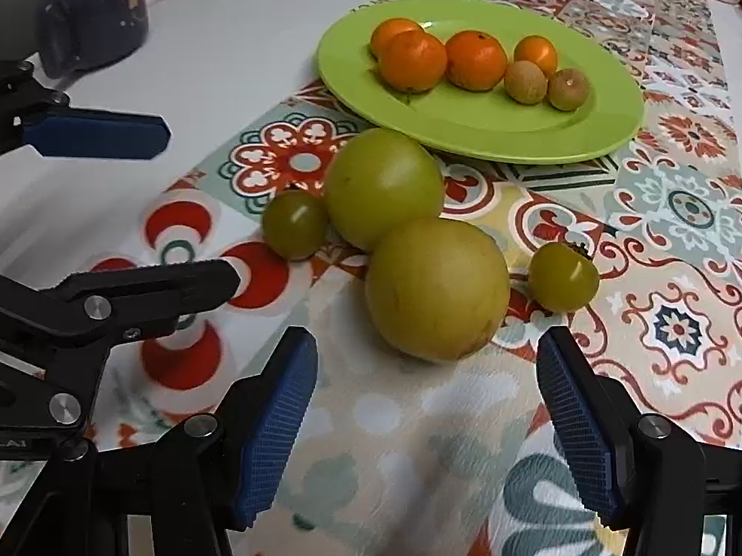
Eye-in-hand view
Can you estimate how wide the large yellow-green fruit at pixel x=439, y=275 actually is? Tell me briefly.
It measures about 0.046 m.
Tell me: the round brown fruit at pixel x=526, y=85 or the large yellow-green fruit at pixel x=439, y=275, which is nearer the camera? Tell me briefly.
The large yellow-green fruit is nearer the lens.
